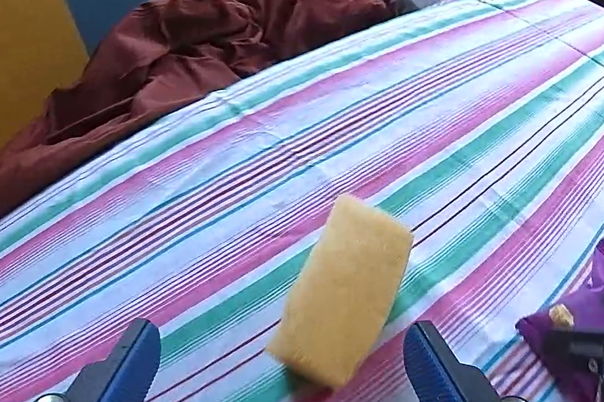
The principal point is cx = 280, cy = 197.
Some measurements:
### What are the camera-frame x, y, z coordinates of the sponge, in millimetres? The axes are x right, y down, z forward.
[19, 28, 125]

